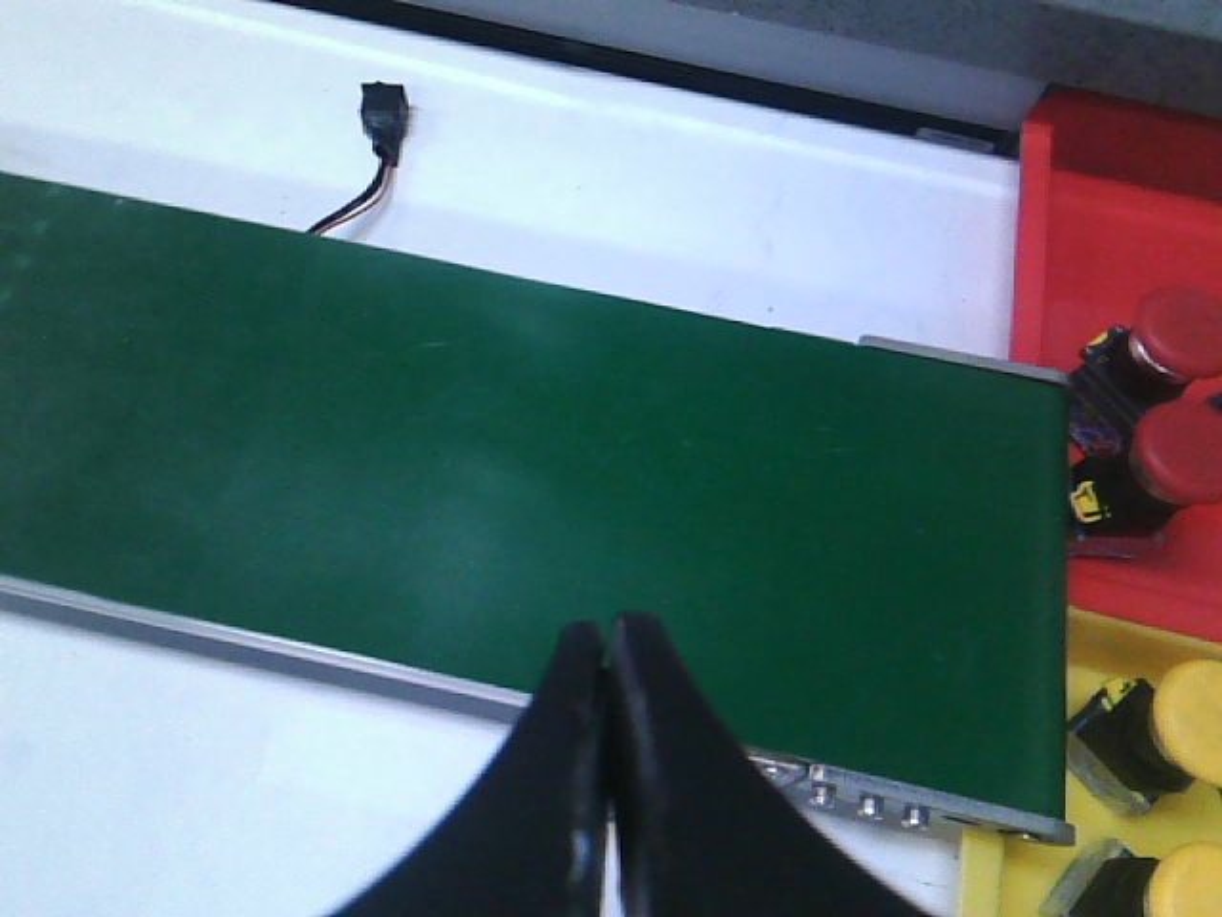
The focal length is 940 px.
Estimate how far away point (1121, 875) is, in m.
0.30
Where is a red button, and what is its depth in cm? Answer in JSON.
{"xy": [1177, 325], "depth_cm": 33.6}
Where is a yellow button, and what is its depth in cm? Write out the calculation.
Location: (1190, 688)
Endpoints: (1187, 663), (1187, 772)
Size in pixels = 772 - 663 = 109 px
Real size ≈ 3.2 cm
Depth = focal length × real size / size in pixels = 940 × 3.2 / 109 = 27.6 cm
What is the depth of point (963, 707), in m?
0.29
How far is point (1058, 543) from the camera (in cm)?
31.2
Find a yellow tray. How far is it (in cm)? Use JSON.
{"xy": [1007, 874], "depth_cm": 33.1}
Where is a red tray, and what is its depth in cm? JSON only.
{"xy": [1121, 176], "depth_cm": 45.7}
